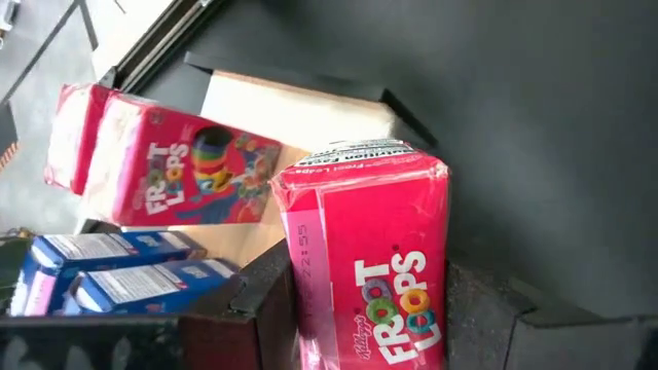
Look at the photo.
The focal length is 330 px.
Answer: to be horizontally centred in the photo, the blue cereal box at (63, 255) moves right.
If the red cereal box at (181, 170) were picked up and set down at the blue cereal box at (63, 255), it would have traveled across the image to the left.
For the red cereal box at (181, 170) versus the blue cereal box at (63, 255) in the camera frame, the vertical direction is up.
